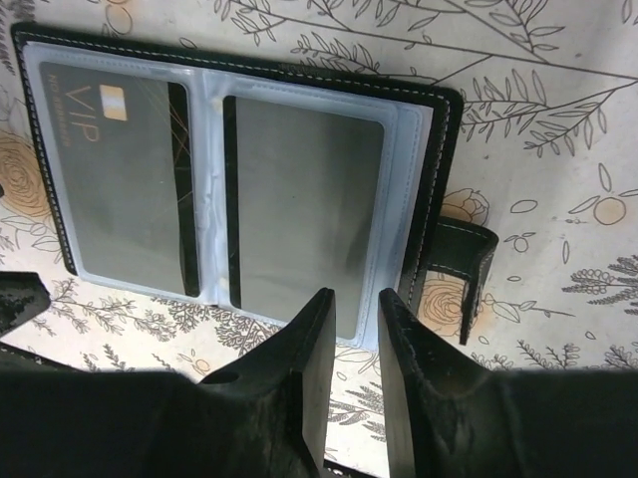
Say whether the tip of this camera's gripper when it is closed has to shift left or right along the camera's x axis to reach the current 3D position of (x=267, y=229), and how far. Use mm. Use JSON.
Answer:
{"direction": "left", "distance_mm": 31}

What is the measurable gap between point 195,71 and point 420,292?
0.349 feet

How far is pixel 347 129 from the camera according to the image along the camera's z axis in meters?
0.132

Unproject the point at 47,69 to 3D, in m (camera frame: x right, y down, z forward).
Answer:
(-0.092, -0.058, 0.155)

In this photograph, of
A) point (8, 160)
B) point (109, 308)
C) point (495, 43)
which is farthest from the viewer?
point (109, 308)

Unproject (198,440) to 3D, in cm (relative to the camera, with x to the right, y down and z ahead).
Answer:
(-1.0, 1.7, 3.8)

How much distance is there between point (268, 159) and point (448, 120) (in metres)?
0.059

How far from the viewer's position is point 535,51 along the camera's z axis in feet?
0.375

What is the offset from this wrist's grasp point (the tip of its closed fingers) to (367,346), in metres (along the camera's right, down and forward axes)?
(0.006, 0.022, 0.020)

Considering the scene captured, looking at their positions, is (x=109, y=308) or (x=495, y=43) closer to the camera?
(x=495, y=43)

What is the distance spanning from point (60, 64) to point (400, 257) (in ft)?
0.432

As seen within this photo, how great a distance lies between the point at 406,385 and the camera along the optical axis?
6.7 centimetres

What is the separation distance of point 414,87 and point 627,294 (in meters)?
0.099

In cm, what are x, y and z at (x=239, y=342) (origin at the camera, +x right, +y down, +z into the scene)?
(-3.6, 4.8, 20.2)

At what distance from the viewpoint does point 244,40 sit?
13.9 centimetres

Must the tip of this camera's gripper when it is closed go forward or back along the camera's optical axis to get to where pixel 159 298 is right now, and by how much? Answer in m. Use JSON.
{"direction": "forward", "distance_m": 0.057}

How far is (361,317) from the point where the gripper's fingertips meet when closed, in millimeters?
18

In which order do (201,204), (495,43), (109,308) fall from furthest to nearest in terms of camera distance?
(109,308) > (201,204) > (495,43)

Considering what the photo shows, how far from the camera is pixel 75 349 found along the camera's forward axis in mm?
244

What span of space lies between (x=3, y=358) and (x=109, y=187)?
170mm

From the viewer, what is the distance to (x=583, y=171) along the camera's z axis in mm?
124

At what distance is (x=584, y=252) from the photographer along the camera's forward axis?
134 mm

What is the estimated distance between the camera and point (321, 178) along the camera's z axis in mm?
142

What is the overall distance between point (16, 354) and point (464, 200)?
26.6cm

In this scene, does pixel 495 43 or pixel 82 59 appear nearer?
pixel 495 43

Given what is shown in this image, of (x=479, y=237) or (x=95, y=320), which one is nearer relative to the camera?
(x=479, y=237)

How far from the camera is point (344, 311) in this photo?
16.4 cm
